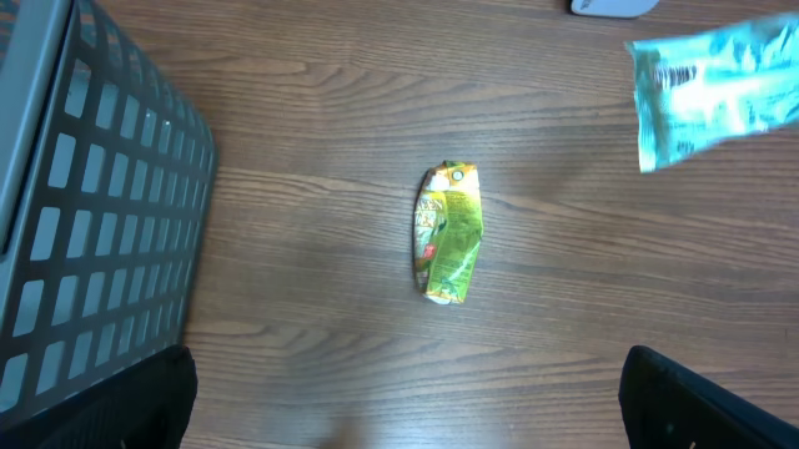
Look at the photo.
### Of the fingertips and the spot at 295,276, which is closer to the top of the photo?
the spot at 295,276

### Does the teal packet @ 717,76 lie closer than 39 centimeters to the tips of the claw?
yes

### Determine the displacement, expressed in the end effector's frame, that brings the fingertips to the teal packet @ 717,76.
right 17.9 centimeters, up 4.8 centimeters and forward 17.0 centimeters

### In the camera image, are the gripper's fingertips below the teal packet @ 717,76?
yes

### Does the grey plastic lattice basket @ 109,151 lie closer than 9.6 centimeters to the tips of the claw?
no

